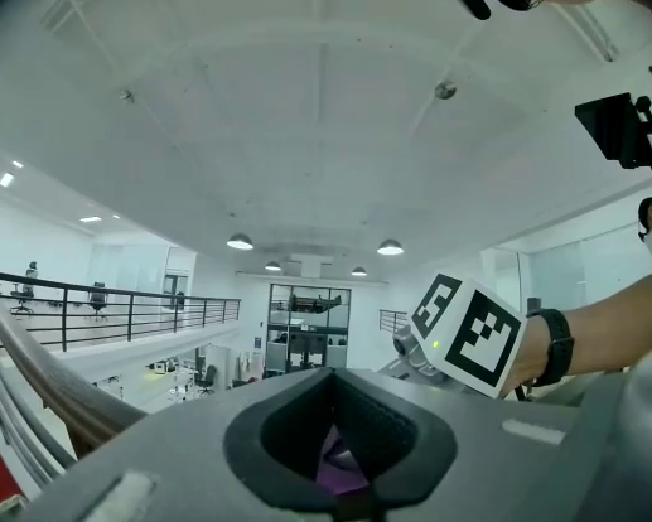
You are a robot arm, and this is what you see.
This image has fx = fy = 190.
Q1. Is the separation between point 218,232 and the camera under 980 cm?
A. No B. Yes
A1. B

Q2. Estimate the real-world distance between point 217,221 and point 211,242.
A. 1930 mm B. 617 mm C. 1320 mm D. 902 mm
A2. B

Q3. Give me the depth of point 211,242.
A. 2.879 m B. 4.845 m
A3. B

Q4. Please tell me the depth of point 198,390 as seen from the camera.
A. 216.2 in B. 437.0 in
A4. A

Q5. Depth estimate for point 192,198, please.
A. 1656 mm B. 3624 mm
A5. B

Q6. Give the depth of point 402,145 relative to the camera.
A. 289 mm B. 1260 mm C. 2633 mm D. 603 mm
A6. C

